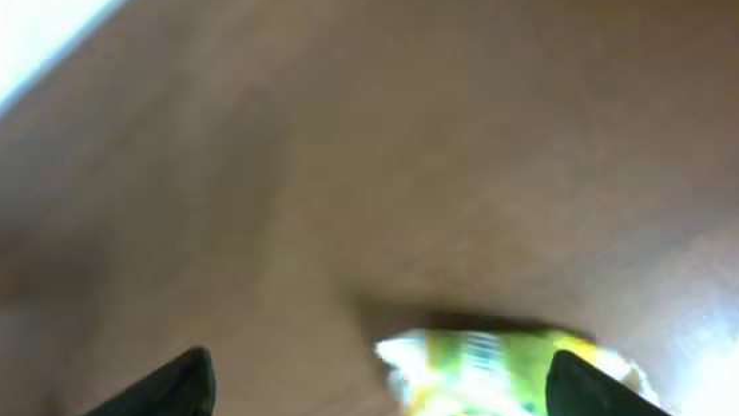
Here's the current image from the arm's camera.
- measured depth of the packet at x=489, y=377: 10.3 inches
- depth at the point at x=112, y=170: 14.4 inches
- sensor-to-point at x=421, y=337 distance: 11.4 inches
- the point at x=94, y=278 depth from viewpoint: 14.3 inches
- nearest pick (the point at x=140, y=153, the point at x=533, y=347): the point at x=533, y=347
